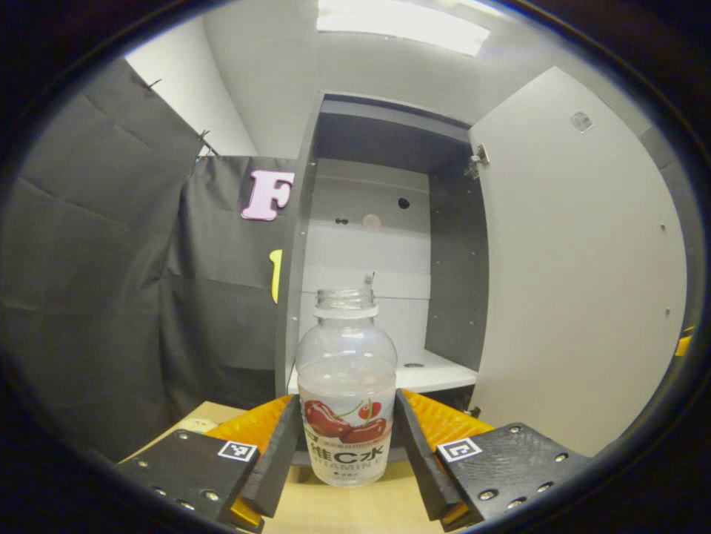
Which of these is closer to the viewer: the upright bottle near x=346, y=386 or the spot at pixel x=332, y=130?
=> upright bottle near x=346, y=386
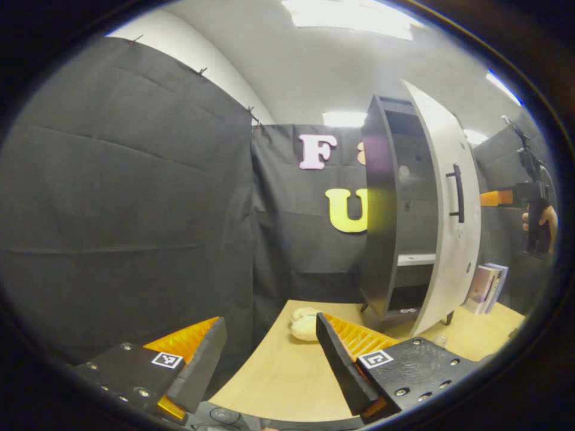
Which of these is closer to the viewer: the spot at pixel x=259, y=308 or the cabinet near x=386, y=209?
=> cabinet near x=386, y=209
